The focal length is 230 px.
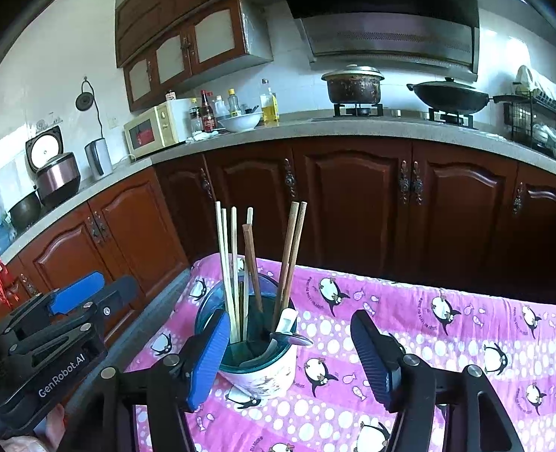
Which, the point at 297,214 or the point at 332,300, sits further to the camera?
the point at 332,300

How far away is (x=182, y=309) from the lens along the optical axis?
0.43 m

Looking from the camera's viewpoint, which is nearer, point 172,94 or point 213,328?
point 213,328

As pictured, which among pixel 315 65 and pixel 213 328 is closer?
pixel 213 328

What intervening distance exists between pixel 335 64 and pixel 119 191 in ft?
4.10

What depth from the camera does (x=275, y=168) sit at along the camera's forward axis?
833 millimetres

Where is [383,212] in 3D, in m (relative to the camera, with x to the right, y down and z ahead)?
(0.357, -0.054, 0.735)

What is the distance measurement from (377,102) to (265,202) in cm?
62.0

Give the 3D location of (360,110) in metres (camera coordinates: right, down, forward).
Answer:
(0.331, -0.487, 0.831)

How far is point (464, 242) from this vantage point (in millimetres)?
621

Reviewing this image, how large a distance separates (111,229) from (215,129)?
28.56 inches

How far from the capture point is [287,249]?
0.787 feet

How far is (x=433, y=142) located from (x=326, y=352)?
0.64 meters

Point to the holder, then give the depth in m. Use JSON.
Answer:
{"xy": [262, 379], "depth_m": 0.205}

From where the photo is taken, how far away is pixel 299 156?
77.1cm

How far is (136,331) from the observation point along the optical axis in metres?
1.02

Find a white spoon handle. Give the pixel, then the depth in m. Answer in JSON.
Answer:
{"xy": [287, 321], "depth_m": 0.210}

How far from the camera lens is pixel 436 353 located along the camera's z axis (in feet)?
0.81

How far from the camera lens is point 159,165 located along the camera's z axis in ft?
3.55
